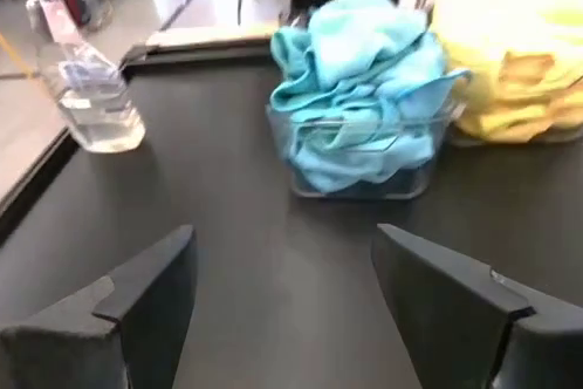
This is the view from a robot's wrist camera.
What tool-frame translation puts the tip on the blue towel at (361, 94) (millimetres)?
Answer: right by 93; up by 12; forward by 263
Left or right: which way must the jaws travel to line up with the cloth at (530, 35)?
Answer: right
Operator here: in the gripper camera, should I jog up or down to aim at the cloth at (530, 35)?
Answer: up
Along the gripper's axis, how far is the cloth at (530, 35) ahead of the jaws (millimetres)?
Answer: 300
